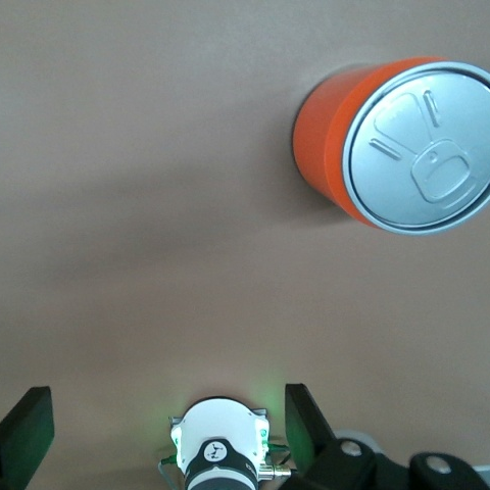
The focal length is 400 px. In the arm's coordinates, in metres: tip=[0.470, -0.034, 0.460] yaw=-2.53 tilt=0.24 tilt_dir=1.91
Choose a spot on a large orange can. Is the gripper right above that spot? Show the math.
Large orange can: at (407, 142)
Going straight down, the gripper lands at: (204, 183)
Error right in the image ≈ 0.203 m
Error up in the image ≈ 0.077 m
Image right, in the arm's axes = (cos(yaw), sin(yaw)) = (cos(-2.53), sin(-2.53)) = (-0.819, -0.574)
Image up, in the arm's axes = (-sin(yaw), cos(yaw)) = (0.574, -0.819)
Move = error right × image right + error up × image up = 0.203 × (-0.819, -0.574) + 0.077 × (0.574, -0.819) = (-0.122, -0.180) m
New position = tip + move = (0.470, -0.034) + (-0.122, -0.180) = (0.348, -0.214) m
Length of the move = √((-0.122)² + (-0.180)²) = 0.217 m
Lined up (within 0.02 m)? 0.217 ≥ 0.02, so no
